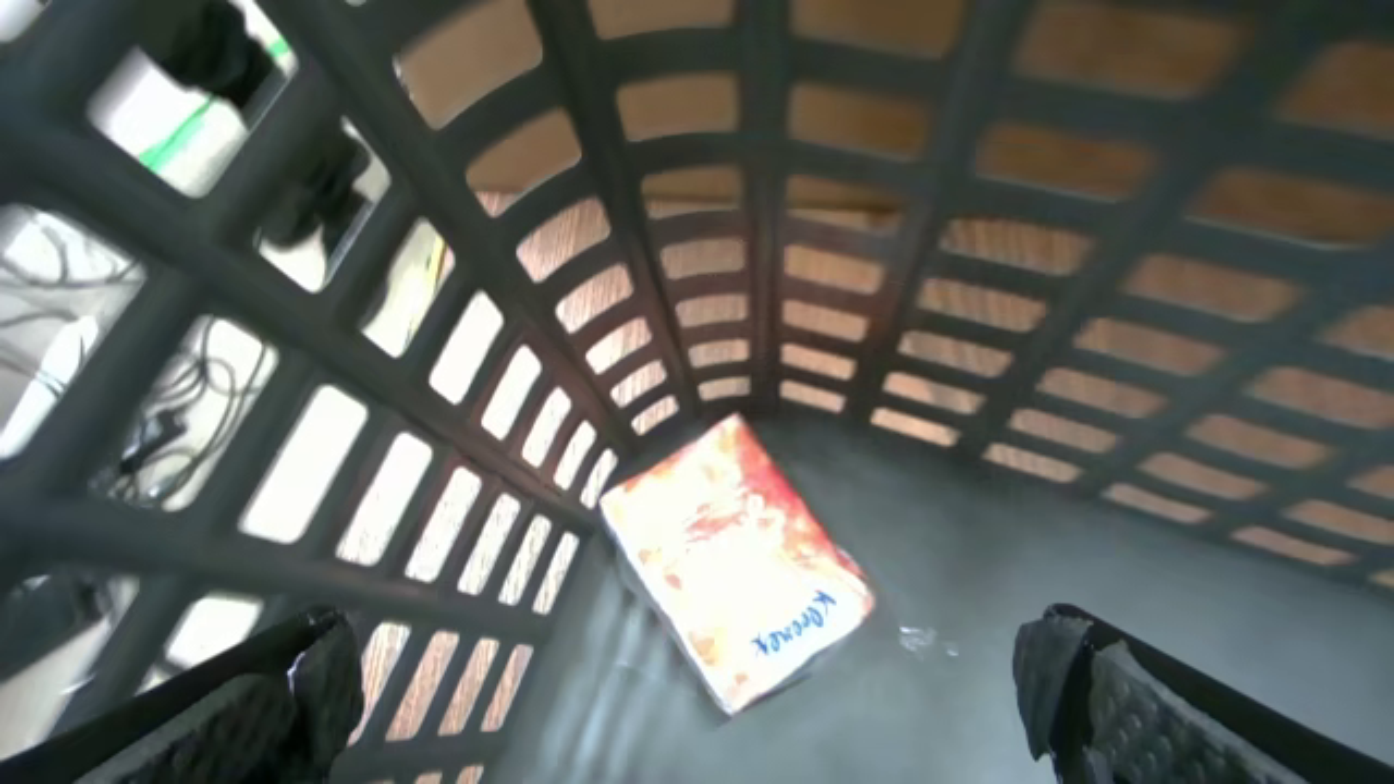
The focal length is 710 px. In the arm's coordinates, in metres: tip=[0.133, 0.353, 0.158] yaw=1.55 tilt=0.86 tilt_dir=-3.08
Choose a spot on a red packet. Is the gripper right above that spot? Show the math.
Red packet: at (756, 589)
Where the gripper would land: (731, 669)
Gap right in the picture ≈ 0.008 m
Gap up in the picture ≈ 0.022 m
Picture right, in the arm's axes = (cos(yaw), sin(yaw)) = (cos(1.55), sin(1.55)) = (0.021, 1.000)
Picture up, in the arm's axes = (-sin(yaw), cos(yaw)) = (-1.000, 0.021)
Move = gap right × picture right + gap up × picture up = 0.008 × (0.021, 1.000) + 0.022 × (-1.000, 0.021) = (-0.022, 0.008) m
New position = tip + move = (0.133, 0.353) + (-0.022, 0.008) = (0.111, 0.361) m
Distance to move = √((-0.022)² + 0.008²) = 0.023 m
Lined up (within 0.02 m)? 0.023 ≥ 0.02, so no
